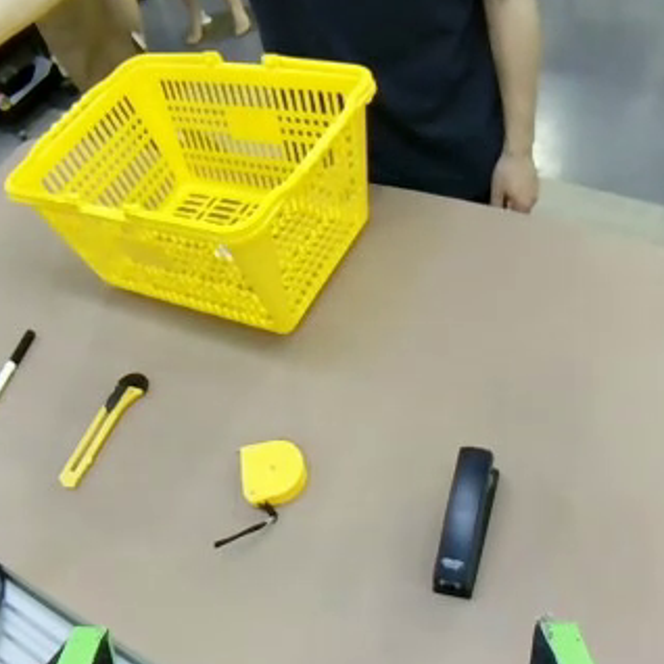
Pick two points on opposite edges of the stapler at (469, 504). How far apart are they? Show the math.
Actual size ≈ 12.1 cm
Edges: (451, 596), (481, 447)
Size in the image = √((481 − 451)² + (596 − 447)²) = 152 px
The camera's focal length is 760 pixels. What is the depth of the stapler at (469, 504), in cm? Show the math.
Distance = focal length × actual size / size in the image = 760 × 12.1 / 152 = 60.5 cm
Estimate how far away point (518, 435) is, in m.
0.66
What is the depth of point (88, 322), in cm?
87.9
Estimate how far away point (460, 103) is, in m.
0.90
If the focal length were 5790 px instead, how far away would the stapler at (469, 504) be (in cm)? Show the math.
Distance = focal length × actual size / size in the image = 5790 × 12.1 / 152 = 460.9 cm
